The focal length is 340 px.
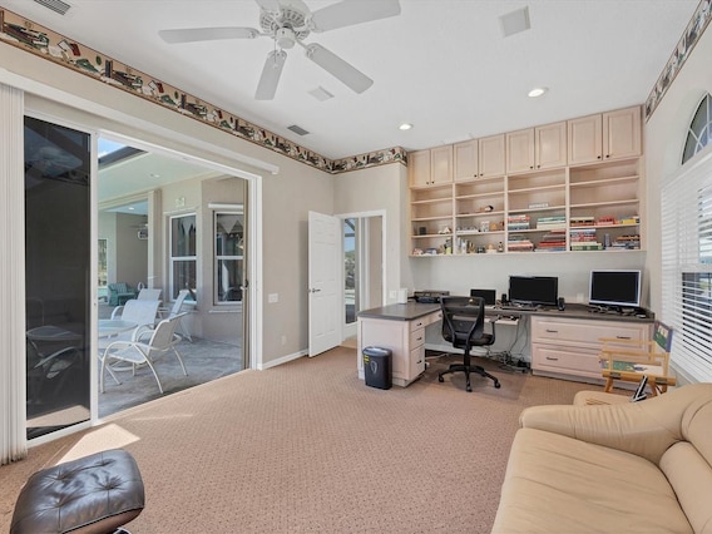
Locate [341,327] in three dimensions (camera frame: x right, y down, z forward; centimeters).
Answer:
(-24, 101, 557)

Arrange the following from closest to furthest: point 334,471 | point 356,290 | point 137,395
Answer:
point 334,471 < point 137,395 < point 356,290

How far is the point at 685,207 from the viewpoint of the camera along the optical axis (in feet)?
9.02

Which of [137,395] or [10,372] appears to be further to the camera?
[137,395]

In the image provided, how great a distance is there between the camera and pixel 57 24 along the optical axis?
7.66 feet

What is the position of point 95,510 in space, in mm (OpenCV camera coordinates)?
(-1008, 945, 1267)

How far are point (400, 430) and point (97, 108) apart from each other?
3517 millimetres

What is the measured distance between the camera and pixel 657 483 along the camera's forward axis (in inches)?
55.3

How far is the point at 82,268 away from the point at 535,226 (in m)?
4.90

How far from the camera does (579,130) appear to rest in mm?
4010

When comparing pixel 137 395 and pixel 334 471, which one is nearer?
pixel 334 471

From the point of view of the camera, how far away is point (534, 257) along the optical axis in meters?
4.54

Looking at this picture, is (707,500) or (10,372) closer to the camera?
(707,500)

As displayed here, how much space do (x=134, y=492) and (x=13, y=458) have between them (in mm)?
1596

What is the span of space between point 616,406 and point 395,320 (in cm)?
209

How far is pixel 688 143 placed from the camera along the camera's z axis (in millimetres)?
2939

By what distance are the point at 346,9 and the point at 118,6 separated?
1668 millimetres

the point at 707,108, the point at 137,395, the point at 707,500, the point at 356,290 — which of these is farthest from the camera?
the point at 356,290

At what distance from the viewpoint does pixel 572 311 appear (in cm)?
390

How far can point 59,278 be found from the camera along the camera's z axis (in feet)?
8.21

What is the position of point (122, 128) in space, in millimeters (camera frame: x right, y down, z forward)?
(-2033, -1204, 2850)

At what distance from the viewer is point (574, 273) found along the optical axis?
4.33 meters

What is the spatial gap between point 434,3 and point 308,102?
1670mm
